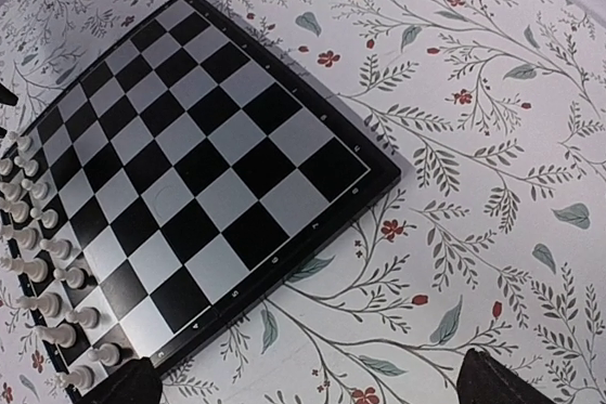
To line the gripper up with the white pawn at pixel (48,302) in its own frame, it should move 7.5 inches left and 3.2 inches down.
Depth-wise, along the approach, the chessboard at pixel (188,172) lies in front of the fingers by 6.5 inches.
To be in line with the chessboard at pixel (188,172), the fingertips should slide 3.1 inches left.
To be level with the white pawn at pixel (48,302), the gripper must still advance 4.1 inches.
